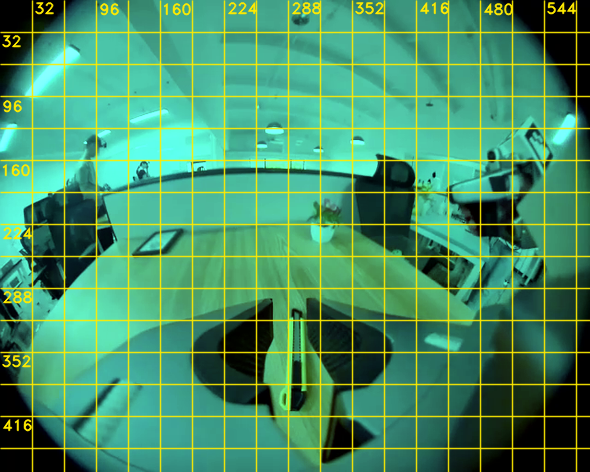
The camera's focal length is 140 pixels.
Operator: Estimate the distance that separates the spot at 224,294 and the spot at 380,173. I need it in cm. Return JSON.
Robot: {"result_cm": 87.7}
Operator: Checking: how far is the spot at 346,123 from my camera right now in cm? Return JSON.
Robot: {"result_cm": 448.0}
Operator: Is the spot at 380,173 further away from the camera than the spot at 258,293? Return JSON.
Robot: {"result": true}
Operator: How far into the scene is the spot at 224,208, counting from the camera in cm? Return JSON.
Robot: {"result_cm": 58.1}
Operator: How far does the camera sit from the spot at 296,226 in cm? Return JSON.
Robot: {"result_cm": 66.3}
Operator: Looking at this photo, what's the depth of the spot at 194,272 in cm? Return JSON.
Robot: {"result_cm": 33.6}
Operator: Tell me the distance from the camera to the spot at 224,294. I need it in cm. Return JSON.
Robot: {"result_cm": 28.4}
